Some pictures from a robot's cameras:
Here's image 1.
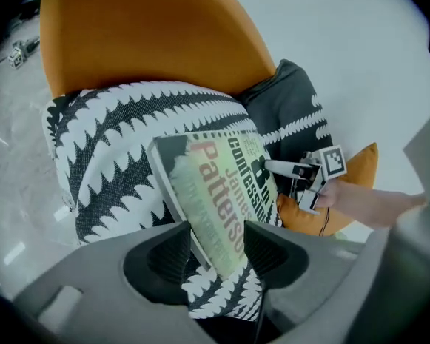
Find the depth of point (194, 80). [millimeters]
204 mm
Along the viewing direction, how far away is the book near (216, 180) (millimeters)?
130 mm
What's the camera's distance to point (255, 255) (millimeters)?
79 mm
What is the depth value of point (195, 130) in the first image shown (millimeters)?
166 mm
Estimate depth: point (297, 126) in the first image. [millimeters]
366 mm
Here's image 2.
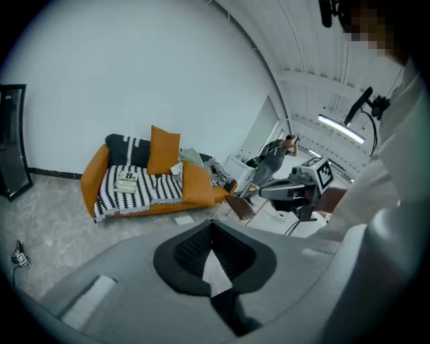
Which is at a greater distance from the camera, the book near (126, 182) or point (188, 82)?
Point (188, 82)
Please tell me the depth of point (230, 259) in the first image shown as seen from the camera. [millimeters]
119 mm
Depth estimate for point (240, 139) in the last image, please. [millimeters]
1982 mm
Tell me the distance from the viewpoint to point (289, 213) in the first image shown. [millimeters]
343 mm
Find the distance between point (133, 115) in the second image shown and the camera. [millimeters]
814 mm
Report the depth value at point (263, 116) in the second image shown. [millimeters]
2166 mm
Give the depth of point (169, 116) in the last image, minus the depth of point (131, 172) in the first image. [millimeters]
948 mm
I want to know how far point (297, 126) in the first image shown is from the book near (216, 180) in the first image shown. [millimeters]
451 mm
